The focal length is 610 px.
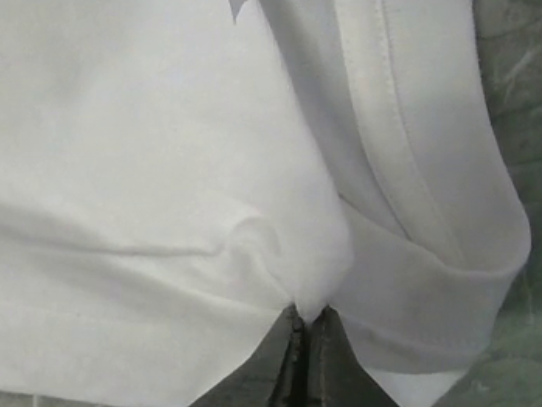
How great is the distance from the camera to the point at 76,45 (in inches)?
5.41

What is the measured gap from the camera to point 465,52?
12.8 cm

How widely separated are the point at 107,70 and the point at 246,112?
3.1cm

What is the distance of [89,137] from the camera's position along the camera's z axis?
0.146m

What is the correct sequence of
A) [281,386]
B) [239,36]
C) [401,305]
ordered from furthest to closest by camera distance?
[401,305]
[239,36]
[281,386]

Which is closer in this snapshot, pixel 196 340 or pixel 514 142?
pixel 514 142

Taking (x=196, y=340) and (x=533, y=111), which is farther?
(x=196, y=340)

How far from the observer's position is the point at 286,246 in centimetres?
14.6

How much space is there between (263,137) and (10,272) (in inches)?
3.07

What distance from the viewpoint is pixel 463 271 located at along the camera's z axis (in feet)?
0.482

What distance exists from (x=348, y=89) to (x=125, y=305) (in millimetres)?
81

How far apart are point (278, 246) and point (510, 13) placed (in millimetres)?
73

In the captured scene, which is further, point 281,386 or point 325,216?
point 325,216

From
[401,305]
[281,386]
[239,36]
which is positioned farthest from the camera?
[401,305]

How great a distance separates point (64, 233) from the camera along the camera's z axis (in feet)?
0.508

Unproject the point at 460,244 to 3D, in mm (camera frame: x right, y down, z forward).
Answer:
(47, 10, 146)

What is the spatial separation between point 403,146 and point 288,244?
35 mm

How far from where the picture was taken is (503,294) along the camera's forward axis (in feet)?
0.492

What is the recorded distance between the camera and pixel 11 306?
0.169 metres

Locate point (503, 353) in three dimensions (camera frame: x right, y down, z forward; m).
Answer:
(0.065, 0.042, 0.162)

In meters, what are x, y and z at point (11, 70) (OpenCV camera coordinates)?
(-0.056, -0.029, 0.141)

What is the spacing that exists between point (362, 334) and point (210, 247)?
45mm

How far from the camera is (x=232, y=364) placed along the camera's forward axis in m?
0.167
